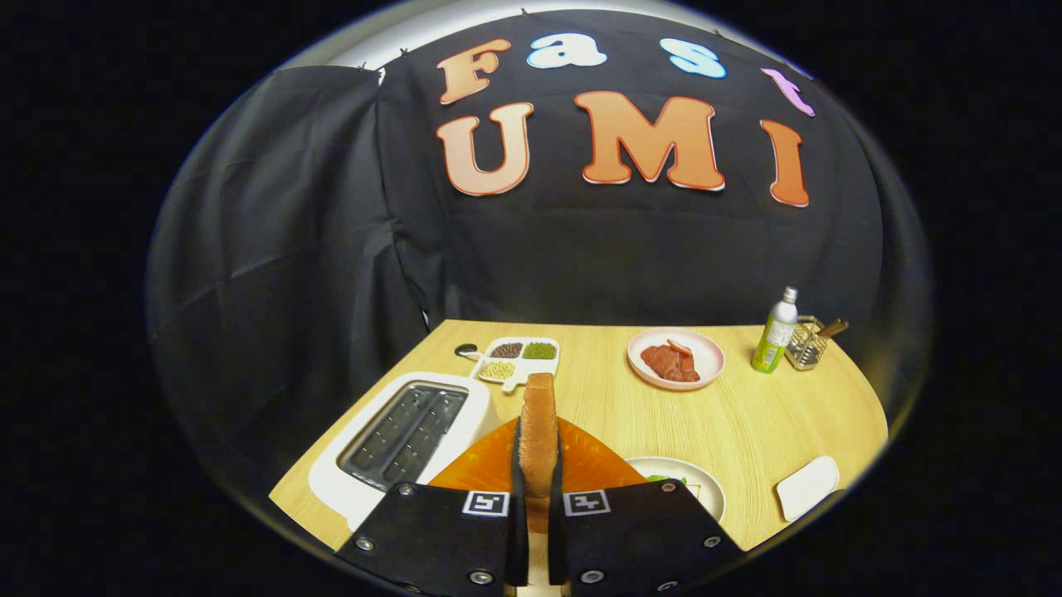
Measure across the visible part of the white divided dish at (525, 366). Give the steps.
Actual size ≈ 16.7 cm
Edges: (475, 365), (557, 365)
Size in pixels = 557 − 475 = 82 px
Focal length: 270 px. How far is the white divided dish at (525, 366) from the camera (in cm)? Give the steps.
Distance = focal length × actual size ÷ size in pixels = 270 × 16.7 ÷ 82 = 55.0 cm
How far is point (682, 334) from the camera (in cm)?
57.1
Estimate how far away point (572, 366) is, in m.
0.547
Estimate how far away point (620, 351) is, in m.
0.582
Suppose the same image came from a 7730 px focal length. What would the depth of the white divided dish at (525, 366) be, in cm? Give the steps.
Distance = focal length × actual size ÷ size in pixels = 7730 × 16.7 ÷ 82 = 1574.3 cm
